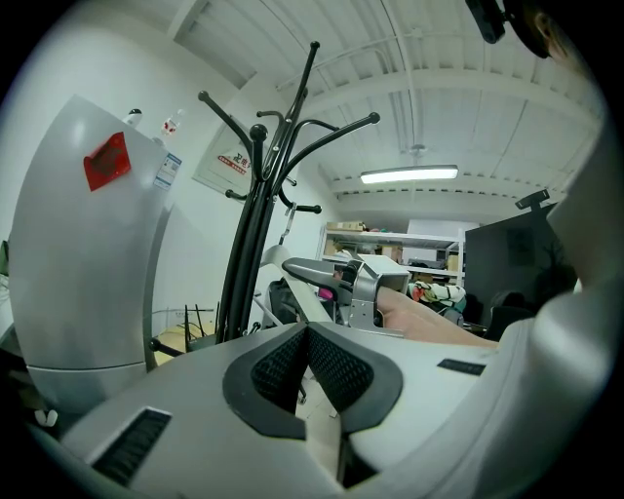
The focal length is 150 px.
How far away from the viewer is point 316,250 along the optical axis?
235.5cm

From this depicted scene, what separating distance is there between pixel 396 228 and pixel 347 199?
1407 millimetres

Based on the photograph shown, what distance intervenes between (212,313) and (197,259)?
0.392 m

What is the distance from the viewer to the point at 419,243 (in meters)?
1.865

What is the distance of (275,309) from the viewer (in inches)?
51.71

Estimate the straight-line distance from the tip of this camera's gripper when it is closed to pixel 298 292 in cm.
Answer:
10.1

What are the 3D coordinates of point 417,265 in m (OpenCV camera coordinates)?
(1.432, 0.283, 1.667)

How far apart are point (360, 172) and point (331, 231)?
3.873 ft

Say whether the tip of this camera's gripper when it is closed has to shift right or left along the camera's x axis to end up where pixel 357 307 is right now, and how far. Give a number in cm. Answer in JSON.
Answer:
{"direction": "right", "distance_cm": 4.8}

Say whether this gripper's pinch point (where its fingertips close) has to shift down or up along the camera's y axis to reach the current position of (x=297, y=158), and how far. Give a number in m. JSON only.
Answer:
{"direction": "up", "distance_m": 0.218}

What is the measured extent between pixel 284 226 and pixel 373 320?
1.389m

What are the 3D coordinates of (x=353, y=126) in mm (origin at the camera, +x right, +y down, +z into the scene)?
(82, -218, 222)

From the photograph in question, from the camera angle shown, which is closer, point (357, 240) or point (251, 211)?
point (251, 211)

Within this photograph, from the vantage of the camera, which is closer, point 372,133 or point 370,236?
point 372,133

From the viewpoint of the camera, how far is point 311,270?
210 mm

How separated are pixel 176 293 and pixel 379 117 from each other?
1.150 meters

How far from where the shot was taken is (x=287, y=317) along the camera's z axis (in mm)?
1436

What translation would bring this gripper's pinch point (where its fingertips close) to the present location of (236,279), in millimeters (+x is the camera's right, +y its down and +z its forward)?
(-128, 5, 116)

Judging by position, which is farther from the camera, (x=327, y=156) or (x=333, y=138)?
(x=327, y=156)

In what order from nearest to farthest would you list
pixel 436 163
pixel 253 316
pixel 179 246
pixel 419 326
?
pixel 419 326 < pixel 179 246 < pixel 253 316 < pixel 436 163

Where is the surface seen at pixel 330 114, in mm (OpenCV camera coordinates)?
(247, -1524, 1382)

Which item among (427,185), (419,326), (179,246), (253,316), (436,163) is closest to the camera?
(419,326)

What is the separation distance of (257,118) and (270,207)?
4.332 ft

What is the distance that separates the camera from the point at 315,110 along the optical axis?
1204 millimetres

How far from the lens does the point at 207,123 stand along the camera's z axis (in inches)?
27.06

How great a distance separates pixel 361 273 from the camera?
0.610ft

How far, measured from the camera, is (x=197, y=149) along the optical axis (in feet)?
2.253
